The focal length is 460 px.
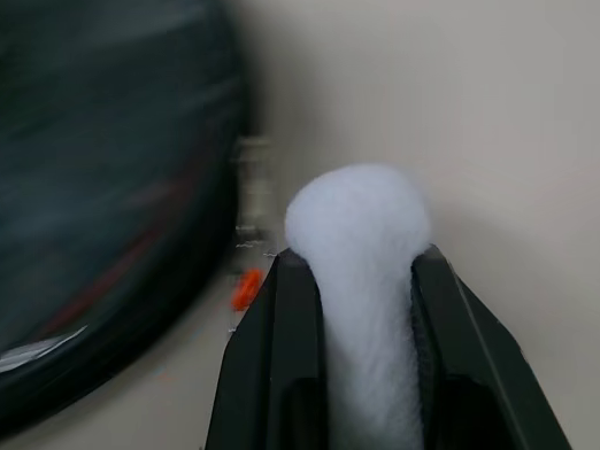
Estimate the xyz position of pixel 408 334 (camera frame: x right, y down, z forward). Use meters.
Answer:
(0.017, 0.017, 0.072)

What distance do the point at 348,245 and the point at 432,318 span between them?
1.8 cm

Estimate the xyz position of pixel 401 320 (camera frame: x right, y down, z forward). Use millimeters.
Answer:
(16, 15, 72)

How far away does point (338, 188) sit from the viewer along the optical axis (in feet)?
0.276

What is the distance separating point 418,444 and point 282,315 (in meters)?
0.027

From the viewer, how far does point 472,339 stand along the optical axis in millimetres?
63

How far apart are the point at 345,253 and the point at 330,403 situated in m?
0.023

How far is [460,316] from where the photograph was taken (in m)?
0.066

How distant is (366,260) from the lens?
74 millimetres

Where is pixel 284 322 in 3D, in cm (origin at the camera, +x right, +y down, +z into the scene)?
(-0.2, 1.4, 6.6)

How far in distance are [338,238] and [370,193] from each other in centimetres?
1.2

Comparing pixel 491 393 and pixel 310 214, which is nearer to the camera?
pixel 491 393

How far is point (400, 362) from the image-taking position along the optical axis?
69mm

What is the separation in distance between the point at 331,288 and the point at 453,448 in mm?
28

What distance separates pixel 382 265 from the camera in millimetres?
75

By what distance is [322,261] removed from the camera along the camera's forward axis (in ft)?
0.249

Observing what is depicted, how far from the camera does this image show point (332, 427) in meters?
0.067

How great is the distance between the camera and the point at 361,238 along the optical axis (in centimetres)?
7.6

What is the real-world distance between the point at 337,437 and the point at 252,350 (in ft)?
0.060
